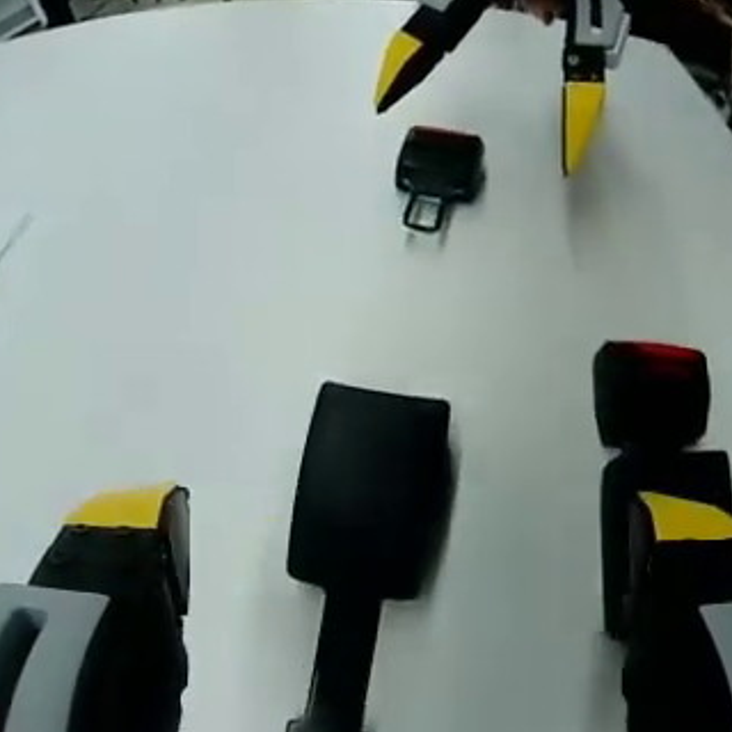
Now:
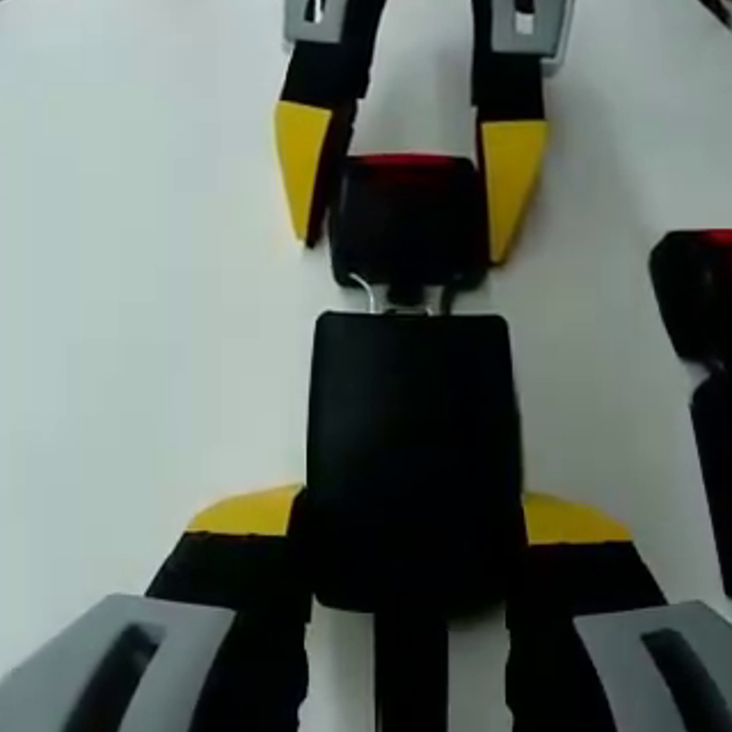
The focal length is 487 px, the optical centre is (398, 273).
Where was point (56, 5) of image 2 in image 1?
[150, 37]
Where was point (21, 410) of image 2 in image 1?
[93, 397]
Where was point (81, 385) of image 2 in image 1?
[146, 387]
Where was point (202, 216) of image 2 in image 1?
[257, 276]
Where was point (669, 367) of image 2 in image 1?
[593, 445]
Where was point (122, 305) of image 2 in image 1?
[187, 333]
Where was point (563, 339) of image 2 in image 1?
[511, 412]
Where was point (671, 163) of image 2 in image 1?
[643, 279]
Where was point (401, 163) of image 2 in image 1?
moved
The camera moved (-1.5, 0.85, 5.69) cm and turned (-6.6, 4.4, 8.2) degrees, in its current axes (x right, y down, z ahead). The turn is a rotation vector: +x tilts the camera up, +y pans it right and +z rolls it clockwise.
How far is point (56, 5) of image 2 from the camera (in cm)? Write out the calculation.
Same point in image 1: (150, 37)
Lens distortion: too large to triangulate
Depth ≈ 36.8 cm
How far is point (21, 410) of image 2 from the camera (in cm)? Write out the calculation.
Same point in image 1: (93, 397)
Lens distortion: too large to triangulate
Depth ≈ 13.3 cm
